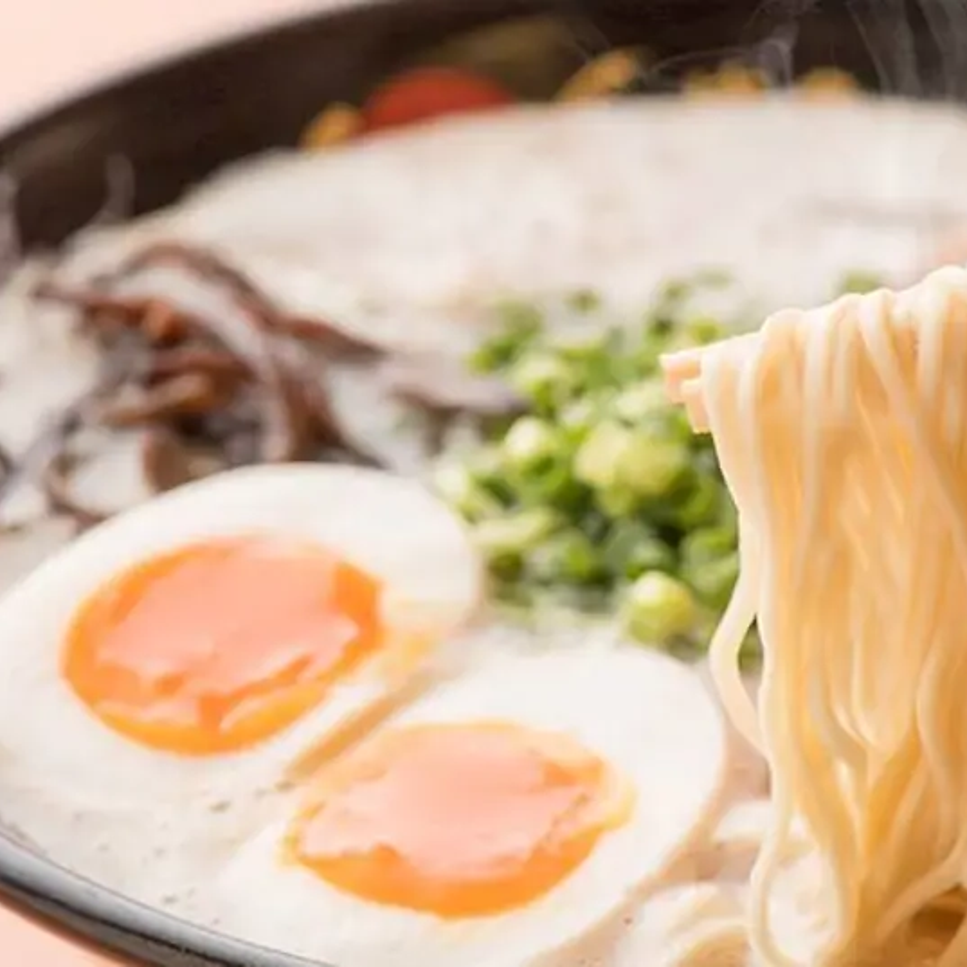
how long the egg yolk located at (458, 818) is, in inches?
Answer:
1.3 in
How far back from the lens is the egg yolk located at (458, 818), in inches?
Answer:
12.2 in
